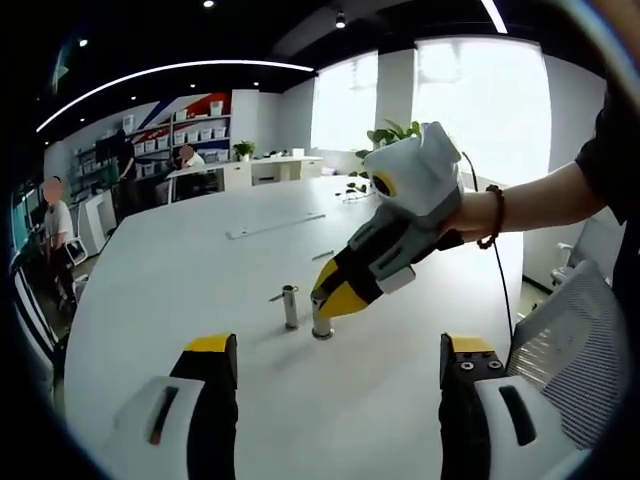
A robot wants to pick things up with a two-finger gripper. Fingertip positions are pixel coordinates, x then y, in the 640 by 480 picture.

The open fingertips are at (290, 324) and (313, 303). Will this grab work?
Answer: No

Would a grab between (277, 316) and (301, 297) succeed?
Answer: Yes

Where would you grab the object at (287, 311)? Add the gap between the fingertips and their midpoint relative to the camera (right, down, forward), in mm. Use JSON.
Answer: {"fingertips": [[281, 302], [300, 313]], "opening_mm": 32, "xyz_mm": [-52, 78, 246]}

